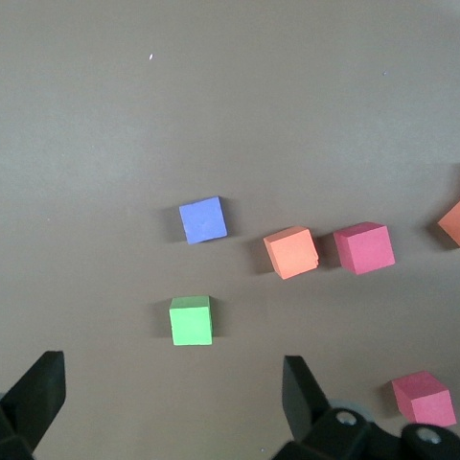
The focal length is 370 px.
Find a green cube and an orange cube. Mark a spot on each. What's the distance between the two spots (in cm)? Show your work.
Green cube: at (189, 311), depth ≈ 56.5 cm
Orange cube: at (291, 249), depth ≈ 54.4 cm
Offset across the image ≈ 17.8 cm
Depth offset = 56.5 − 54.4 = 2.1 cm
Distance = √(offset across the image² + depth offset²) = √(17.8² + 2.1²) = 17.9 cm
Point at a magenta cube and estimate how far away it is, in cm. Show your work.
Pixel: (363, 243)
Edges: (358, 224), (371, 271)
Size in the image = √((371 − 358)² + (271 − 224)²) = 49 px
True size ≈ 7.3 cm
Distance from the camera = focal length × true size / size in the image = 370 × 7.3 / 49 = 55.1 cm
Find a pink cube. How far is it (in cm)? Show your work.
Pixel: (423, 398)
Edges: (399, 407), (450, 394)
Size in the image = √((450 − 399)² + (407 − 394)²) = 53 px
True size ≈ 8.1 cm
Distance from the camera = focal length × true size / size in the image = 370 × 8.1 / 53 = 56.5 cm
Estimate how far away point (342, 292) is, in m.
0.61
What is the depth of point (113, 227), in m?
0.61
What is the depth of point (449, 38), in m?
0.56
